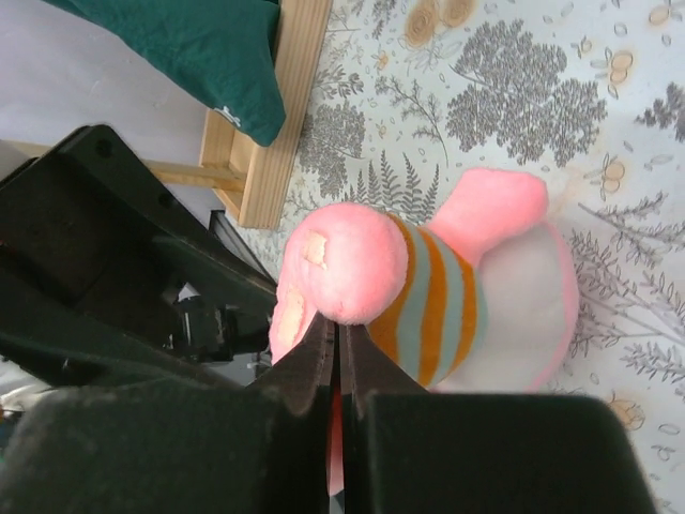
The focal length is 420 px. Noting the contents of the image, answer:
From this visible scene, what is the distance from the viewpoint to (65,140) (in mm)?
177

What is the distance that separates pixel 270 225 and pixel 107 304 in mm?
400

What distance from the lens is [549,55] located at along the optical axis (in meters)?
0.262

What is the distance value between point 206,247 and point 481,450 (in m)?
0.167

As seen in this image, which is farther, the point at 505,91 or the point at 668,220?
the point at 505,91

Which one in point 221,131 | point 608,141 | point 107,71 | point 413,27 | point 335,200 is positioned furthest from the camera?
point 221,131

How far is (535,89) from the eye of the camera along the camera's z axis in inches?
10.61

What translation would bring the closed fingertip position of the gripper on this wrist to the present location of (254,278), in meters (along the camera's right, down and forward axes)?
(-0.037, -0.012, 0.033)

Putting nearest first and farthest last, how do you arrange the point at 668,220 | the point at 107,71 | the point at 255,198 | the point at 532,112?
the point at 668,220
the point at 532,112
the point at 255,198
the point at 107,71

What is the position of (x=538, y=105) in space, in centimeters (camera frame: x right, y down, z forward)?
(12.6, -10.0, 26.8)

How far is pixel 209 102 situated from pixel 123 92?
0.921ft

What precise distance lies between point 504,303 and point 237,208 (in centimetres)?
45.1

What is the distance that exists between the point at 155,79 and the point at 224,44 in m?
0.322

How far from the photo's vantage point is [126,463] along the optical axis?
0.102 ft

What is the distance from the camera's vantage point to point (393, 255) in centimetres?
12.7

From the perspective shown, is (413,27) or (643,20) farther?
(413,27)

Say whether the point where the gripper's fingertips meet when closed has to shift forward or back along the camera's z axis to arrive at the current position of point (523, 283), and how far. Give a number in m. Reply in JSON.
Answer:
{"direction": "forward", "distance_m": 0.032}

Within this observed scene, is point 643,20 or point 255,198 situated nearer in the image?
point 643,20

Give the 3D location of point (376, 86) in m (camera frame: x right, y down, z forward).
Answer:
(0.032, -0.169, 0.403)

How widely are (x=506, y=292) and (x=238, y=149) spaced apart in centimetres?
59.3

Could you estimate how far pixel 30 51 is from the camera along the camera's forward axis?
1.805ft

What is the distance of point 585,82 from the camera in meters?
0.244

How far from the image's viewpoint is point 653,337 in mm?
216

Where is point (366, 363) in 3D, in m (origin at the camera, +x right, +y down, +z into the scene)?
(0.005, 0.022, 0.092)

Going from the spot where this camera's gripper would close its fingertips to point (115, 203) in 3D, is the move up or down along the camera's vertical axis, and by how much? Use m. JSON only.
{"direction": "up", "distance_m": 0.044}

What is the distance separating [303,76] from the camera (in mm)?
489

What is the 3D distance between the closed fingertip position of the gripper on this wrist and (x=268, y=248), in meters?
0.469
